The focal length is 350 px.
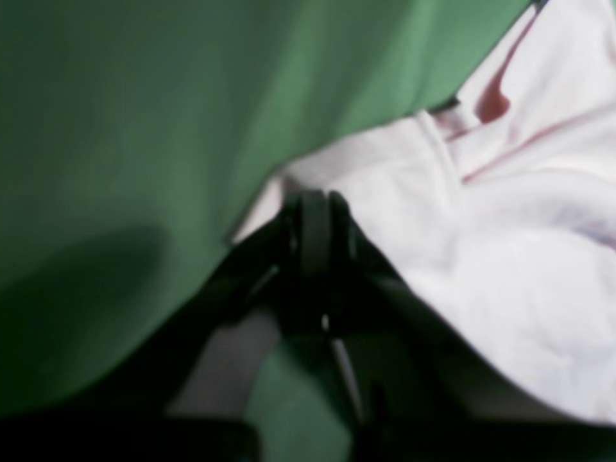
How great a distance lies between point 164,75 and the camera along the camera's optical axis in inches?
6.05

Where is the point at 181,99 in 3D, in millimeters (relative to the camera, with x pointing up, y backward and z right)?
(59, -157, -57)

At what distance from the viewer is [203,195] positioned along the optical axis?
6.43 inches

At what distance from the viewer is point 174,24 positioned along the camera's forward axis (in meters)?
0.15

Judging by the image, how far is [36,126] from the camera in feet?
0.44

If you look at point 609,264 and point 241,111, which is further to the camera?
point 609,264

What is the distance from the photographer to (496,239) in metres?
0.25

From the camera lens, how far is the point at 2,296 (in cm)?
13.2

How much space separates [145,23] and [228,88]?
0.137 feet

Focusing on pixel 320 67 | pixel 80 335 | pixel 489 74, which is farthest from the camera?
pixel 489 74

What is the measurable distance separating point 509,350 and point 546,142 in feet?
0.53

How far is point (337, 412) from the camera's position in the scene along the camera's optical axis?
195 mm

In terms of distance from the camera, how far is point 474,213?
23.6 centimetres

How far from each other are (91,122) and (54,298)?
73 millimetres

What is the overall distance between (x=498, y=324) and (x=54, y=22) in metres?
0.31

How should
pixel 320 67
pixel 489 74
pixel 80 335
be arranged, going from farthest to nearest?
pixel 489 74, pixel 320 67, pixel 80 335

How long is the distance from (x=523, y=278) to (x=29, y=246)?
310 millimetres

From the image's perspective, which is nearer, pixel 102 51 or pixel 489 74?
pixel 102 51

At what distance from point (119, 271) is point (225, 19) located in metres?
0.12

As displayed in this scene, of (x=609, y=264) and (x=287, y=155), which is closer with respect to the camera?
(x=287, y=155)

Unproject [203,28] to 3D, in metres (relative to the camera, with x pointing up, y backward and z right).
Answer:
(0.093, -0.160, -0.048)

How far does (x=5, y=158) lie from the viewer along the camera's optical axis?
0.429 ft

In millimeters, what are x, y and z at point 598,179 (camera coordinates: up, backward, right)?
(43, -295, 248)
